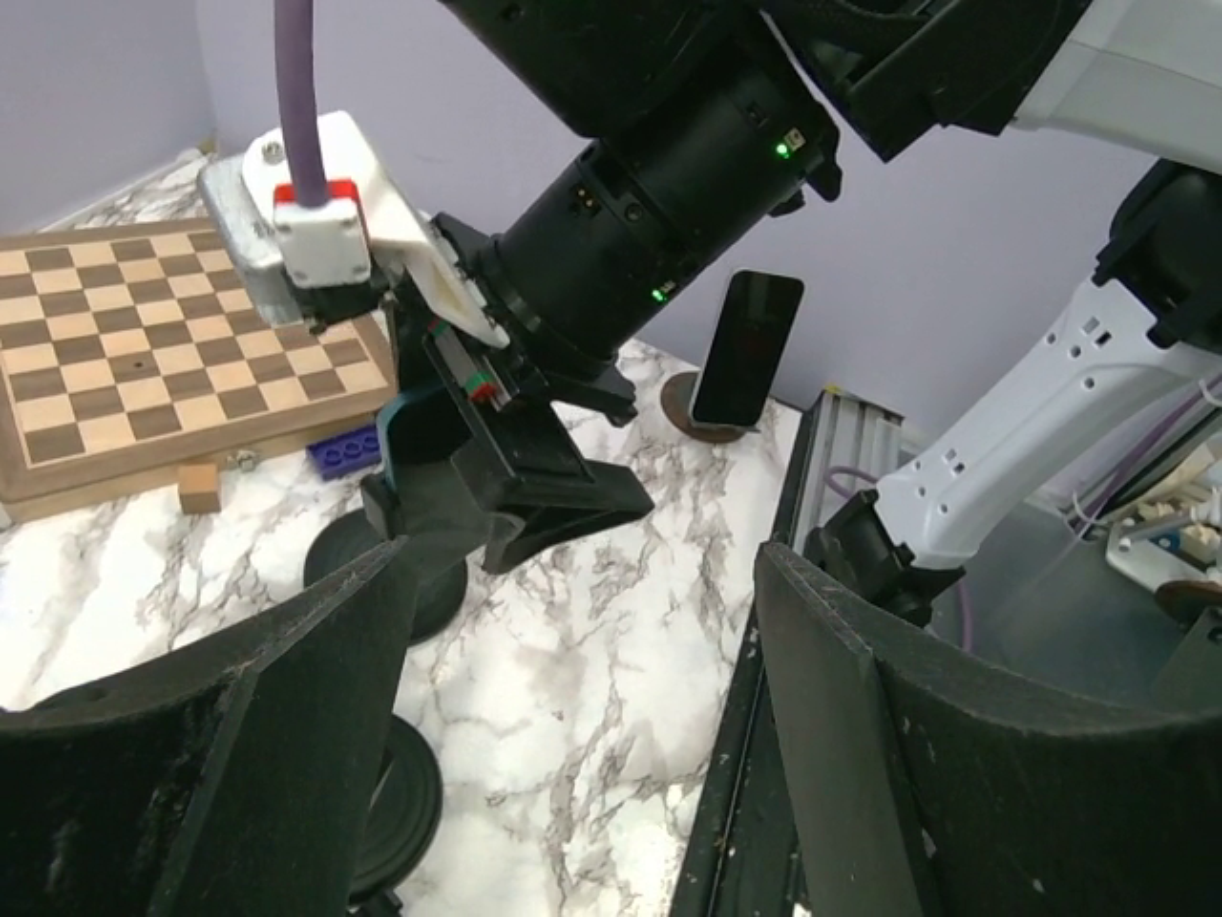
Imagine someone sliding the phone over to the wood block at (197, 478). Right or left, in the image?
left
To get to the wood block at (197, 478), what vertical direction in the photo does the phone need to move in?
down
